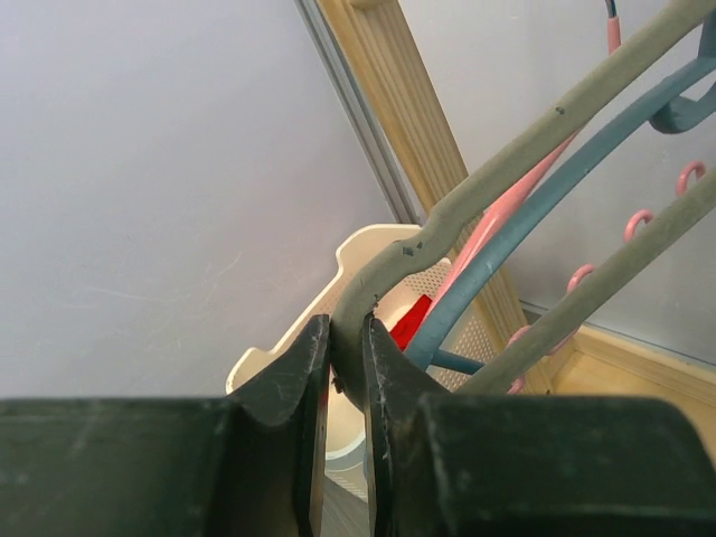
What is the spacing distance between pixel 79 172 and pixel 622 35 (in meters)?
0.577

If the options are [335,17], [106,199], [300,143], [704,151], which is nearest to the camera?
[335,17]

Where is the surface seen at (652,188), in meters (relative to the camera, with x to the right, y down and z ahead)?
(0.317, -0.090, 0.458)

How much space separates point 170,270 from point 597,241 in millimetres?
567

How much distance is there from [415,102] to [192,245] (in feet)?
1.339

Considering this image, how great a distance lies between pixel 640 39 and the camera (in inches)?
5.24

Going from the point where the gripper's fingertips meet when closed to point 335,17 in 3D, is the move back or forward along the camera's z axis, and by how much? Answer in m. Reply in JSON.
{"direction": "forward", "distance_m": 0.117}

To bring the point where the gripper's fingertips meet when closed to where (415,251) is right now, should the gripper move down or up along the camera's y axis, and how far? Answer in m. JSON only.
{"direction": "up", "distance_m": 0.025}

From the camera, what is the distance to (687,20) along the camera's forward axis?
132mm

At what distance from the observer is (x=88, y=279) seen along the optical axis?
1.774ft

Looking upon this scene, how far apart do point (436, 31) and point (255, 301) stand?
45.2 centimetres

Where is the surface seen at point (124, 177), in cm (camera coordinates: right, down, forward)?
(-28.0, -11.8, 53.7)

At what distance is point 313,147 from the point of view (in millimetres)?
685

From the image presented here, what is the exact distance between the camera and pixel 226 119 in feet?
1.946

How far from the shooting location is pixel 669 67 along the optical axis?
0.363 metres

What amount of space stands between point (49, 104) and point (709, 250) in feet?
2.389

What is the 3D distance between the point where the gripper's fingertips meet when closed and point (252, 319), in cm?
57.4

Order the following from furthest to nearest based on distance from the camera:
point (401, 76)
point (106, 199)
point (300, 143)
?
point (300, 143) → point (106, 199) → point (401, 76)

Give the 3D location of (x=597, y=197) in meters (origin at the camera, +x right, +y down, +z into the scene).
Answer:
(0.290, -0.090, 0.514)

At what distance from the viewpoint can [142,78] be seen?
20.50 inches

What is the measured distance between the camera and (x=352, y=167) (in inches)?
29.18

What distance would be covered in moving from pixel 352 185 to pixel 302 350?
26.12 inches

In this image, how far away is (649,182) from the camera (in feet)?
1.498

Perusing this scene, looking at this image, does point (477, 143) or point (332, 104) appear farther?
point (332, 104)

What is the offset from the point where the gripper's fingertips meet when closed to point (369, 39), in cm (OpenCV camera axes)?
(1.3, -16.6, 12.7)

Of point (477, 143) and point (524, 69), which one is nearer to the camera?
point (524, 69)
